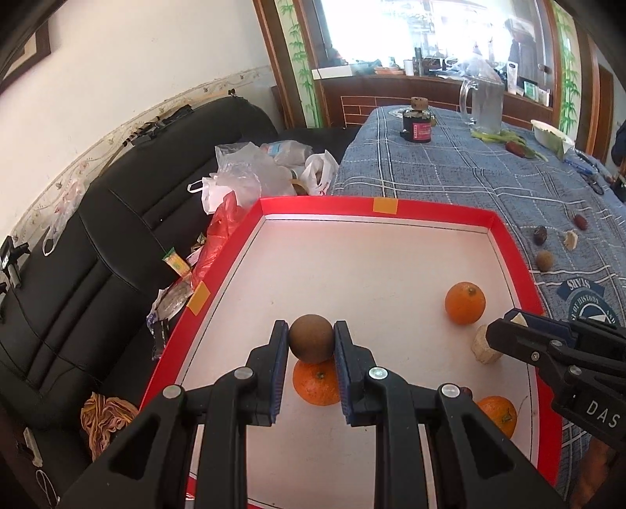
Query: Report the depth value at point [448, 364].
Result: Around 130 millimetres.
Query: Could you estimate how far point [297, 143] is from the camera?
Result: Its depth is about 914 millimetres.
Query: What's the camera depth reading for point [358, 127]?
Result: Its depth is about 1081 millimetres.
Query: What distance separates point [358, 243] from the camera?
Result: 219 millimetres or so.
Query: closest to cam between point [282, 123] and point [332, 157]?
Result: Closer: point [332, 157]
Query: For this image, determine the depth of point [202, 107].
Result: 876 millimetres or so.
